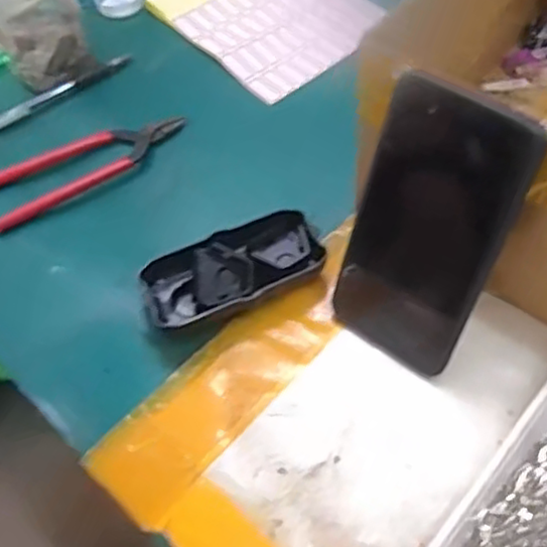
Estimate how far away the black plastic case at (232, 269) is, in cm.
40.4
